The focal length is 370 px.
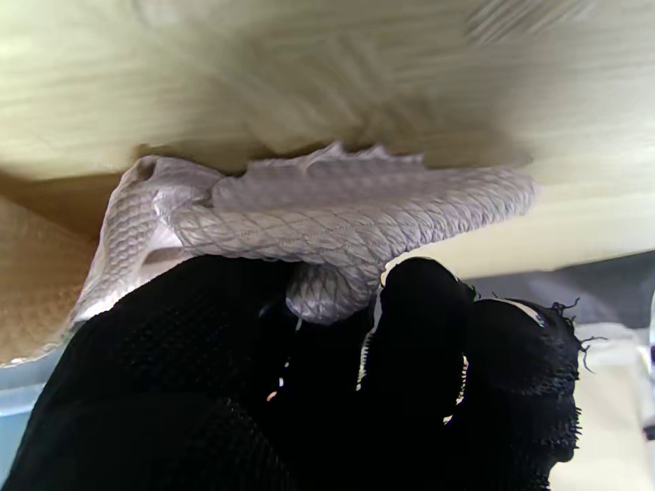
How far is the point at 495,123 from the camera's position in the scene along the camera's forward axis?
8.1 cm

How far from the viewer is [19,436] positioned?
0.188 m

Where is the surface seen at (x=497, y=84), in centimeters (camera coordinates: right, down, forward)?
(2.8, -2.7, 6.7)

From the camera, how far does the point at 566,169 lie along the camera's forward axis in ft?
0.398

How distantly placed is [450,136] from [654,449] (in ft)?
2.250

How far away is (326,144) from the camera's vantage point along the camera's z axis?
3.09 inches

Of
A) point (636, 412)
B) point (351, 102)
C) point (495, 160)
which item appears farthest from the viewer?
point (636, 412)

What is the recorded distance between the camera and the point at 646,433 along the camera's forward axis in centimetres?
55.6

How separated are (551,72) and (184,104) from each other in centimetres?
6.0

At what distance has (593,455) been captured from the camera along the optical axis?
0.572 m

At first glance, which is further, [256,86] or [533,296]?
[533,296]

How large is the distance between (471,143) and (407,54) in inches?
1.58

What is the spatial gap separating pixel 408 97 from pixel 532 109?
1.12 inches

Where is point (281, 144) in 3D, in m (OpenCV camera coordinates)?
(-0.010, -0.020, 0.075)

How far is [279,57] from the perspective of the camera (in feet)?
0.167

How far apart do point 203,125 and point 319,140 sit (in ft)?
0.077

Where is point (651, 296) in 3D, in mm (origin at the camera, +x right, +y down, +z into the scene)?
(444, 72, 566)

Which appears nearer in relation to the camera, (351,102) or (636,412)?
(351,102)

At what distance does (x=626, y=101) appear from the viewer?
0.081m

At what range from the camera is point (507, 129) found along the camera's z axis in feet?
0.280

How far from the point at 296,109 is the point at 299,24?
0.061 feet

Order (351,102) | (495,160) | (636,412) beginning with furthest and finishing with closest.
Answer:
1. (636,412)
2. (495,160)
3. (351,102)

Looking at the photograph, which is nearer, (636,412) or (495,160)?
(495,160)
